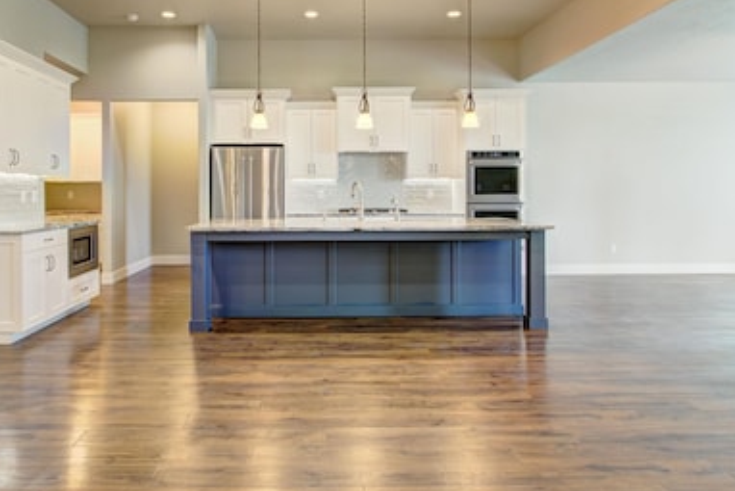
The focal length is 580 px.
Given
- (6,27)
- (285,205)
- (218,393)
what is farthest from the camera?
(285,205)

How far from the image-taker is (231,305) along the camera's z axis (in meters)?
5.11

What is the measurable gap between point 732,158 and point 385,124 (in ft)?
16.3

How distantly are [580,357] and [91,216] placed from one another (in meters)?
5.85

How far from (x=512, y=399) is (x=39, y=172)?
438 cm

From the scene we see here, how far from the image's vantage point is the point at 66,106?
5.44 m

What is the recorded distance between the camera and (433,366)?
154 inches

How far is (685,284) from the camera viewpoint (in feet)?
24.8

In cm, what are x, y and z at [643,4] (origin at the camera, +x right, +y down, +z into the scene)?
(230, -204, 497)

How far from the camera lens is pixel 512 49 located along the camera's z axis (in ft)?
25.7

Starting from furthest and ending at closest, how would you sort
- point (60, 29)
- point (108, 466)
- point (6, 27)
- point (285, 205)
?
1. point (285, 205)
2. point (60, 29)
3. point (6, 27)
4. point (108, 466)

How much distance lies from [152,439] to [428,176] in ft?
17.9

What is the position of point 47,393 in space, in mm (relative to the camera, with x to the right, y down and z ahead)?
(-1835, 842, 3237)

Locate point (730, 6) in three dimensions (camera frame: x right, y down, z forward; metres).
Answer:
(2.92, -1.96, 4.88)

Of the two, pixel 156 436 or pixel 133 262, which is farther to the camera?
pixel 133 262

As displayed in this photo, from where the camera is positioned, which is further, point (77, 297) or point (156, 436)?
point (77, 297)

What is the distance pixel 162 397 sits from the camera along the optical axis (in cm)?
323

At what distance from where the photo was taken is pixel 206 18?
252 inches

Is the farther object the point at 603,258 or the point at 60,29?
the point at 603,258

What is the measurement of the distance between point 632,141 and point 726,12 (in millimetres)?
3424

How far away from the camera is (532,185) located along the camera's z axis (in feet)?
27.0

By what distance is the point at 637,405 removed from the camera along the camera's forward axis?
11.0 ft

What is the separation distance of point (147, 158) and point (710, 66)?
301 inches
